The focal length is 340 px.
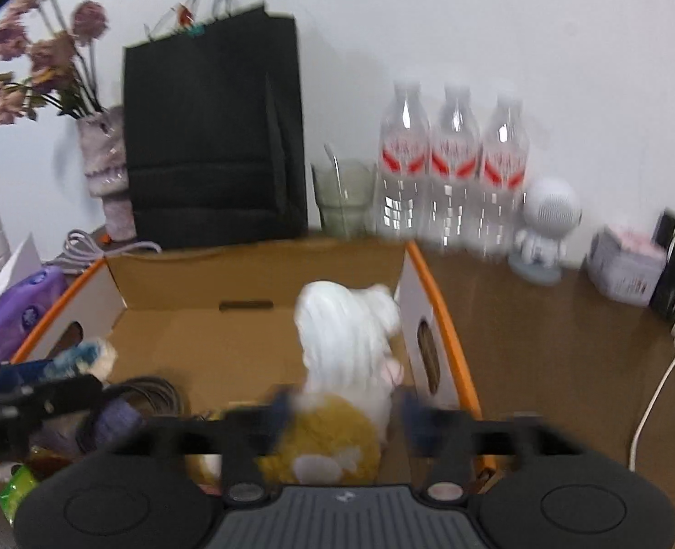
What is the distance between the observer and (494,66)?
1.132 ft

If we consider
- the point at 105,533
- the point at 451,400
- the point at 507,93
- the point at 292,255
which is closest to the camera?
the point at 105,533

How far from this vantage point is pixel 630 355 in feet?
0.870

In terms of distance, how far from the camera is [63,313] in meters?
0.235

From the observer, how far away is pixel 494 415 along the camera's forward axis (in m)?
0.225

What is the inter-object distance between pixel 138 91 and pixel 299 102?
0.235 metres

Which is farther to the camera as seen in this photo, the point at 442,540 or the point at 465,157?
the point at 465,157

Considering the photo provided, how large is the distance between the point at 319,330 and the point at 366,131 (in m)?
0.377

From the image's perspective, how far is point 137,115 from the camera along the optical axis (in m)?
0.386

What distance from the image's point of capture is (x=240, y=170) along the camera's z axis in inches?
15.49

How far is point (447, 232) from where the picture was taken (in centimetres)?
44.7

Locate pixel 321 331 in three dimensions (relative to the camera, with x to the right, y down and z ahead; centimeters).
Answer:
(-0.7, 2.4, 14.2)

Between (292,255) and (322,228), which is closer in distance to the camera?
(292,255)

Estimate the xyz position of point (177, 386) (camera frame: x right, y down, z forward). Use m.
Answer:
(-0.134, 0.090, 0.250)

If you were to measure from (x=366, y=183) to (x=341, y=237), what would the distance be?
82mm

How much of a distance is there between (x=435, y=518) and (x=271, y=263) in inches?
10.73

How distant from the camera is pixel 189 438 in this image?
0.243 ft

